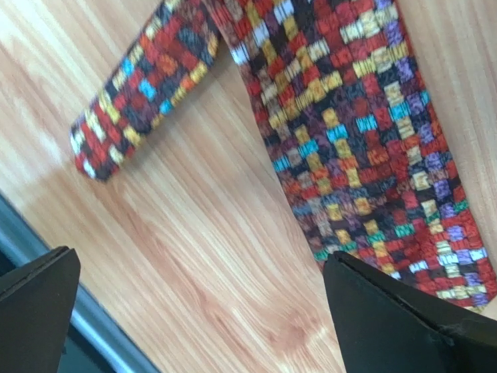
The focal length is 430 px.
Operator: fingertips—the fabric @ [306, 23] distance?
A. 9.6 cm B. 5.3 cm
Robot: A
